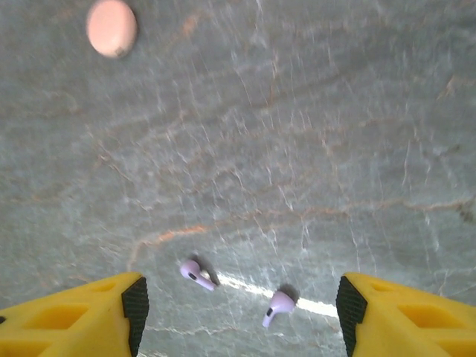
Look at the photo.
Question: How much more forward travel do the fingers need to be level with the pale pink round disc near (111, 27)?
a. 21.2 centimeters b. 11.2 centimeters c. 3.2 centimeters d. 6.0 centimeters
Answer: a

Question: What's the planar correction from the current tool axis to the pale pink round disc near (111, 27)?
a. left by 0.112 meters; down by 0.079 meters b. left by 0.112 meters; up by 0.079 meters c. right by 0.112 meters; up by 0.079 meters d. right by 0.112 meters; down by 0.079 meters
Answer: b

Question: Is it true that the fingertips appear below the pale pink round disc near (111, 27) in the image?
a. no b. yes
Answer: b

